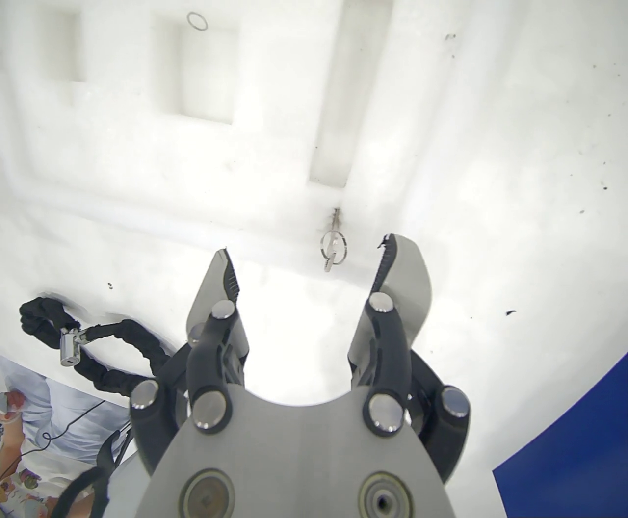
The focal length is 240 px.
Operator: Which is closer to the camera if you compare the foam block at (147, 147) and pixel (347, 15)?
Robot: The nearer one is pixel (347, 15).
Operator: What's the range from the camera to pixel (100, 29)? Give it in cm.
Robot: It's about 11.9 cm away.
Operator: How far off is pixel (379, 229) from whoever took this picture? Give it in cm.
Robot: 14.5 cm or so.
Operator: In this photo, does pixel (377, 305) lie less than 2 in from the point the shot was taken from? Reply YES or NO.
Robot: NO
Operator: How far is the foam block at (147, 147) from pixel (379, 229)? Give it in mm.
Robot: Looks like 155 mm.
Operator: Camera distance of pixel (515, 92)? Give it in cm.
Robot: It's roughly 12.7 cm from the lens.
